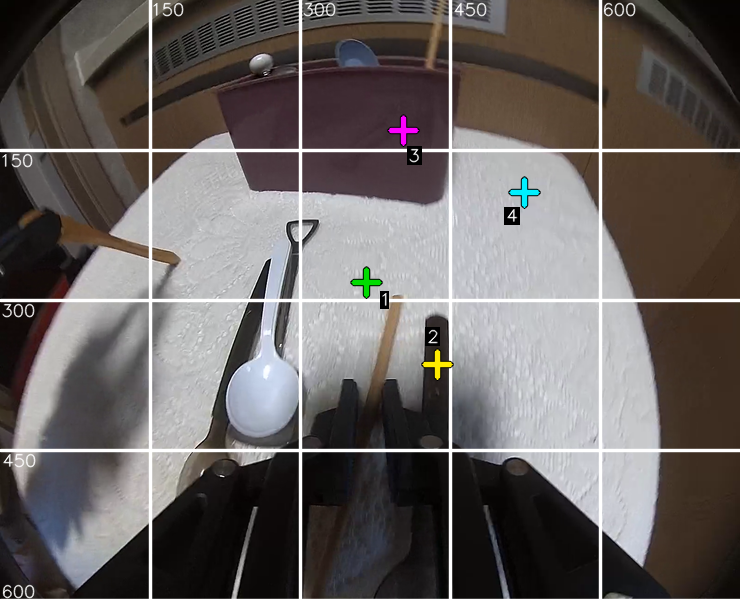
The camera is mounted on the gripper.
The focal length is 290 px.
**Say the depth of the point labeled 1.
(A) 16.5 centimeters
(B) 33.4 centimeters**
A

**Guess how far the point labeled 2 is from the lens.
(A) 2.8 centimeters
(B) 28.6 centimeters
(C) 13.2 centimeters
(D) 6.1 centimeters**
C

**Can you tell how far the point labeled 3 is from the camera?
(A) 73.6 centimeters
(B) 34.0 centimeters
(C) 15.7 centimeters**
C

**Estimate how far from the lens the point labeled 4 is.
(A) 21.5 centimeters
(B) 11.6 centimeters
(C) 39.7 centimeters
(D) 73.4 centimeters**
A

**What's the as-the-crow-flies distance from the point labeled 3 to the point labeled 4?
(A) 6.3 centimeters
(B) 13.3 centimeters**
B

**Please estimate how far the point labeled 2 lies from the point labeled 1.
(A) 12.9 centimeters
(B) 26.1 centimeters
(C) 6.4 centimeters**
C

